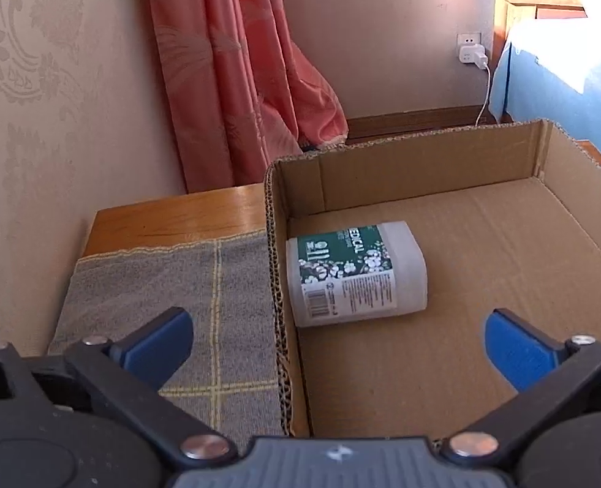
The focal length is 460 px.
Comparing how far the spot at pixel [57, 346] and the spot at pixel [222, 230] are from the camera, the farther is the spot at pixel [222, 230].
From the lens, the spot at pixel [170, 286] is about 0.358 meters away.
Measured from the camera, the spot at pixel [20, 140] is 0.331 meters away.
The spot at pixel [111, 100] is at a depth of 0.561 meters.
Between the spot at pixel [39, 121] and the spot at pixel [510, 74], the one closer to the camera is the spot at pixel [39, 121].
